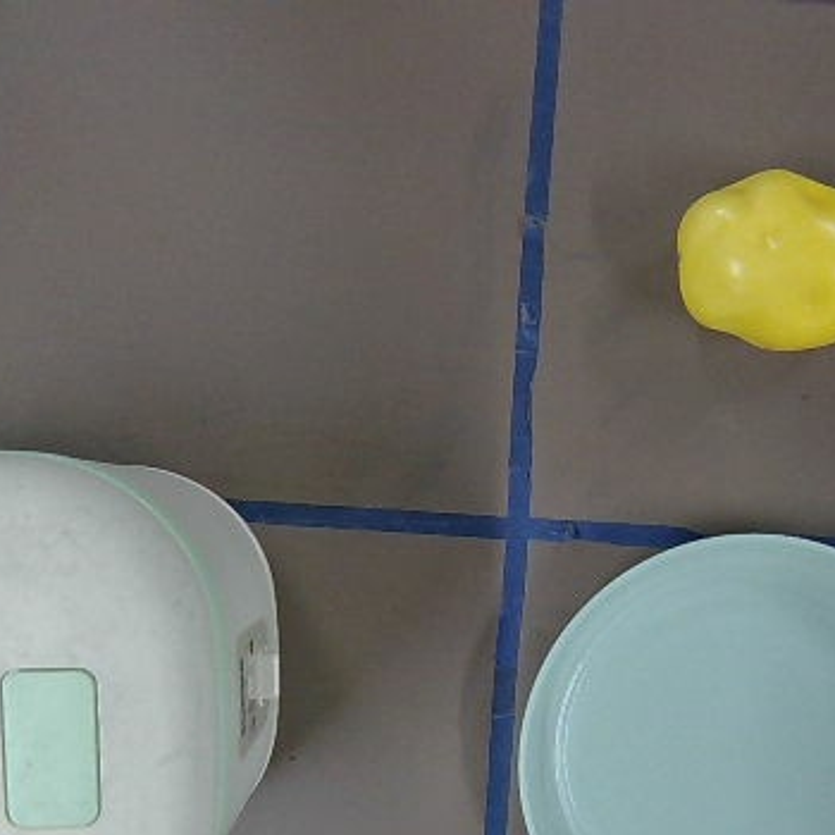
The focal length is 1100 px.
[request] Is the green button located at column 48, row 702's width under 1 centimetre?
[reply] No.
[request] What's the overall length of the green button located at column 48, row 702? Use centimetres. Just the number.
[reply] 4.4
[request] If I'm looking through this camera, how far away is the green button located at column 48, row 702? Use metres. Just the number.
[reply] 0.307
